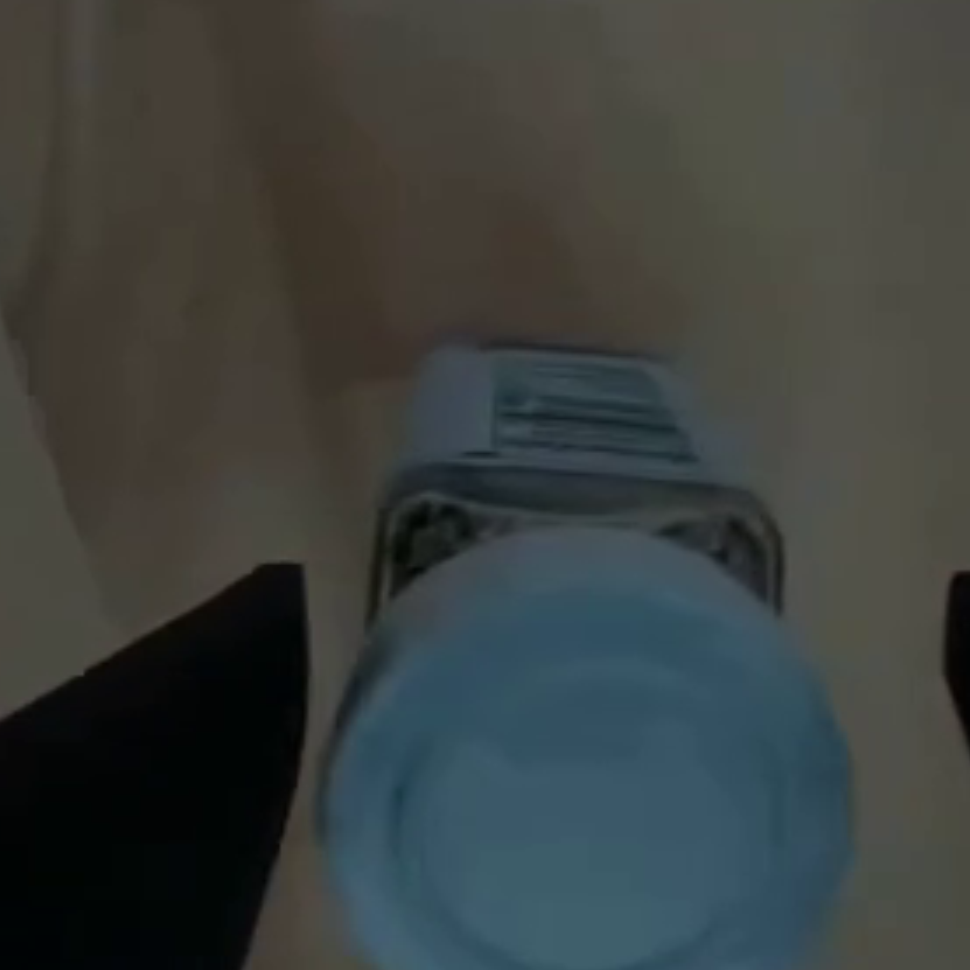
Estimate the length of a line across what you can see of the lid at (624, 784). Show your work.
Real size ~ 4.3 cm
Edge pixels: (327, 784), (845, 784)
Size in the image = 845 - 327 = 518 px
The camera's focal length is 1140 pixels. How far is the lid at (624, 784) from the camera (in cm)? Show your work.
Depth = focal length * real size / size in the image = 1140 * 4.3 / 518 = 9.5 cm
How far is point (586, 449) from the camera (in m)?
0.12
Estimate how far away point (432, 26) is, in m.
0.18
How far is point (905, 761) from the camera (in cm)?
21.5
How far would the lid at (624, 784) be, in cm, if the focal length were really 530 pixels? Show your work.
Depth = focal length * real size / size in the image = 530 * 4.3 / 518 = 4.4 cm
